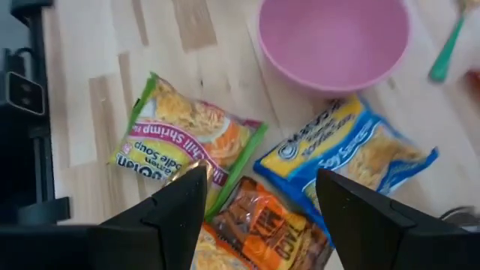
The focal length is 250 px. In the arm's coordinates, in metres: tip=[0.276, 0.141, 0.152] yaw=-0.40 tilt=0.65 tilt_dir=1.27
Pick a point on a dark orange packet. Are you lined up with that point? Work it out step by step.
Dark orange packet: at (262, 224)
Where the gripper would land if lowered straight down: (261, 195)
Gap right in the image ≈ -0.001 m
Gap up in the image ≈ -0.029 m
Image right, in the arm's axes = (cos(yaw), sin(yaw)) = (cos(-0.40), sin(-0.40)) = (0.921, -0.389)
Image up, in the arm's axes = (-sin(yaw), cos(yaw)) = (0.389, 0.921)
Move = gap right × image right + gap up × image up = -0.001 × (0.921, -0.389) + (-0.029) × (0.389, 0.921) = (-0.012, -0.026) m
Goal = tip + move = (0.276, 0.141) + (-0.012, -0.026) = (0.264, 0.115) m
Distance to move = √((-0.012)² + (-0.026)²) = 0.029 m
Lined up (within 0.02 m)? 0.029 ≥ 0.02, so no
